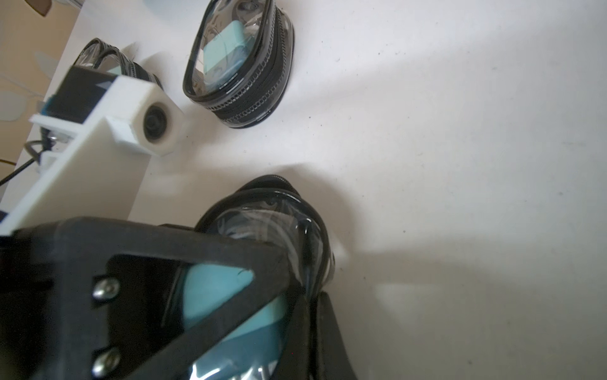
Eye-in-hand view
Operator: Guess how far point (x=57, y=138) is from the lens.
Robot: 10.0 cm.
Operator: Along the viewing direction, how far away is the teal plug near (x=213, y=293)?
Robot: 9.0 cm.
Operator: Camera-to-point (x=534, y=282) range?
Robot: 8.6 cm.
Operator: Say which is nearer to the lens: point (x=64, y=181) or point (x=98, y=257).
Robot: Point (x=98, y=257).
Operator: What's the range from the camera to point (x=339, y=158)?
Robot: 13.2 cm.
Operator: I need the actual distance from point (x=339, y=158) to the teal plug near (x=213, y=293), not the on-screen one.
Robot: 9.3 cm.
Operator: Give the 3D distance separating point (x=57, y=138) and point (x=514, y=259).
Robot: 21.1 cm.
